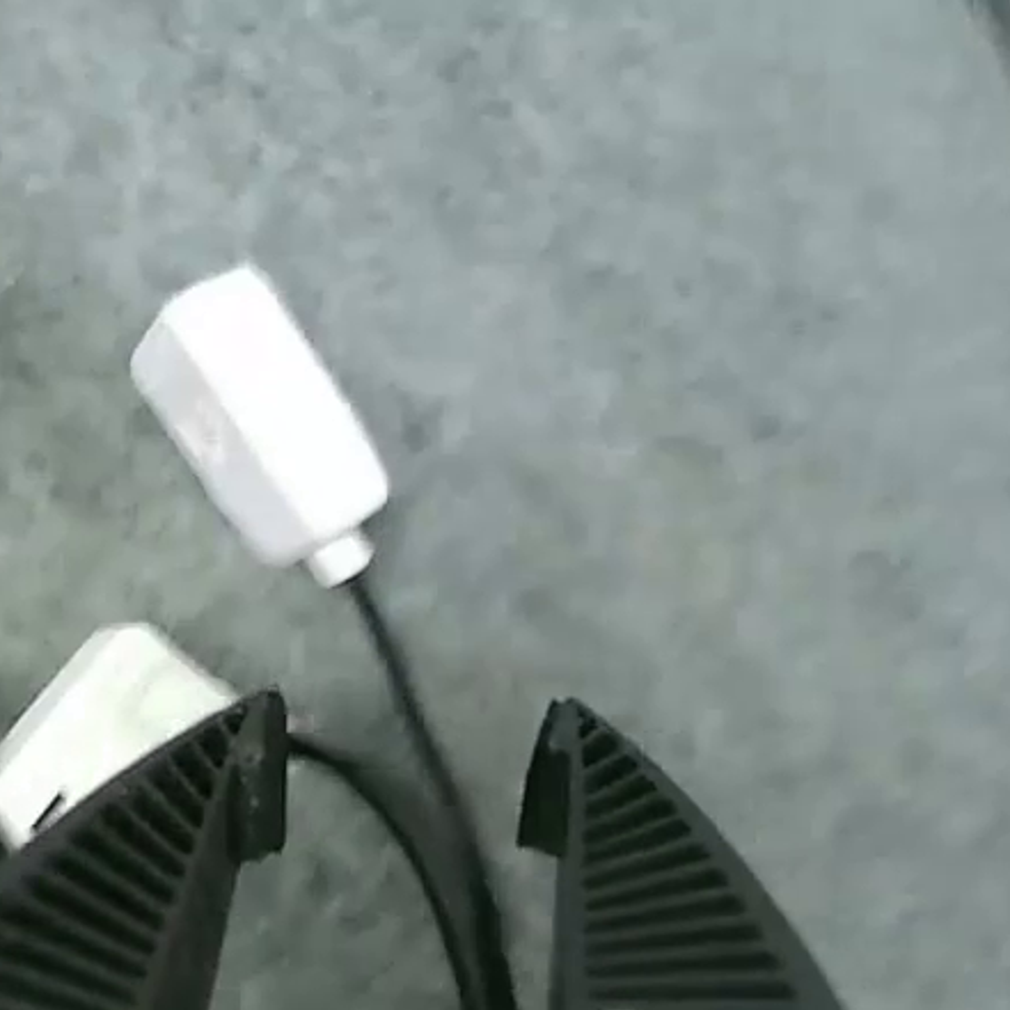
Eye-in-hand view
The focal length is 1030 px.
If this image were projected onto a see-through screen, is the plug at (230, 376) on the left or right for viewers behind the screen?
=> right
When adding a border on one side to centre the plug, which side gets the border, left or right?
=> left
